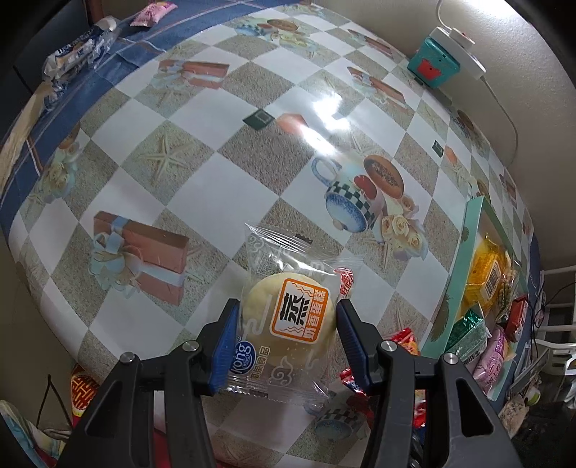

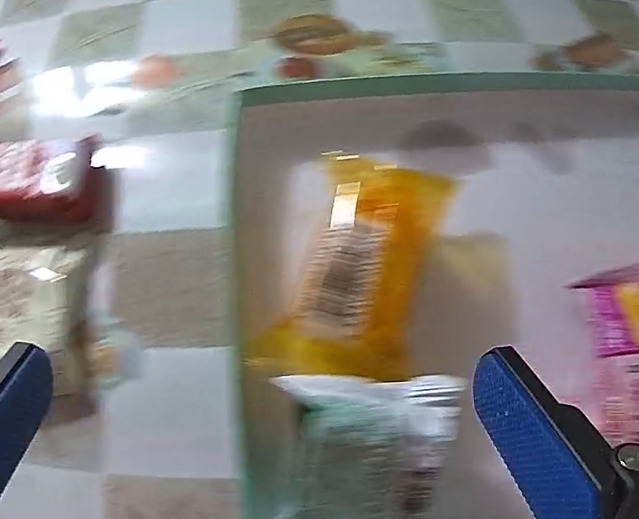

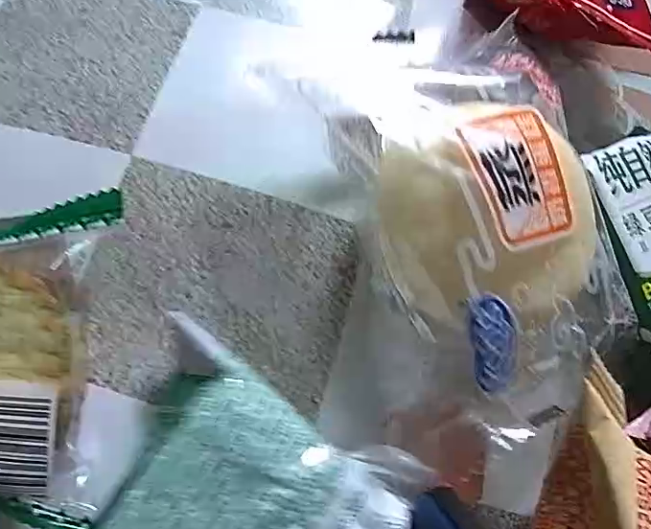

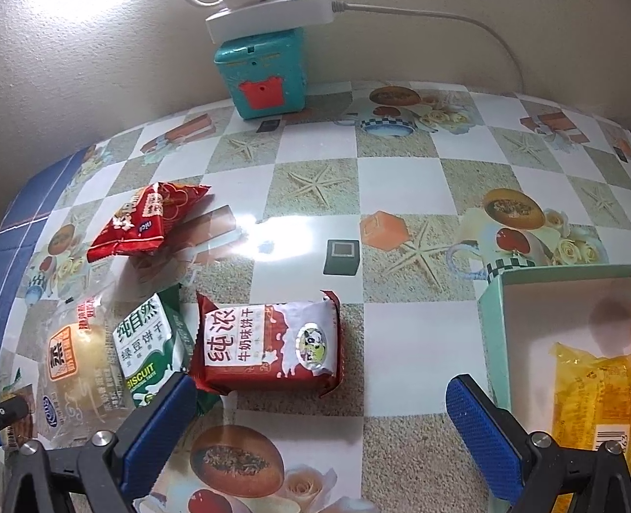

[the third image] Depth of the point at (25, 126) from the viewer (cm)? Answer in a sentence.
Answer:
In camera coordinates, the point at (25, 126) has a depth of 14.8 centimeters.
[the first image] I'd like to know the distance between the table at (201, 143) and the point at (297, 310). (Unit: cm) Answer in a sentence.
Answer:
The point at (297, 310) lies at a distance from the table at (201, 143) of about 15.1 centimeters.
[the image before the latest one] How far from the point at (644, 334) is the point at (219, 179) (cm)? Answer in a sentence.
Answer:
The point at (219, 179) and the point at (644, 334) are 12.3 centimeters apart.
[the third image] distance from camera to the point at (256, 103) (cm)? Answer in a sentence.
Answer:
Looking through the camera, the point at (256, 103) is about 16.4 centimeters away.
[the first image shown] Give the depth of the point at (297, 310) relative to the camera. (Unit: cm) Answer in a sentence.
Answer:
The z-distance from the camera to the point at (297, 310) is 10.3 centimeters.
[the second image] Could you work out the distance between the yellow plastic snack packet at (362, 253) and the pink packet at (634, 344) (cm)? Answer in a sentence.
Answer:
The vector from the yellow plastic snack packet at (362, 253) to the pink packet at (634, 344) has a length of 13.3 centimeters.
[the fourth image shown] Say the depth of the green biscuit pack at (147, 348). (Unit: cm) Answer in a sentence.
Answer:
The camera is separated from the green biscuit pack at (147, 348) by 13.8 centimeters.
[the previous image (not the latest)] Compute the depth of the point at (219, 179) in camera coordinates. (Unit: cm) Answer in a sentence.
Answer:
The point at (219, 179) lies at roughly 15.3 centimeters from the camera.
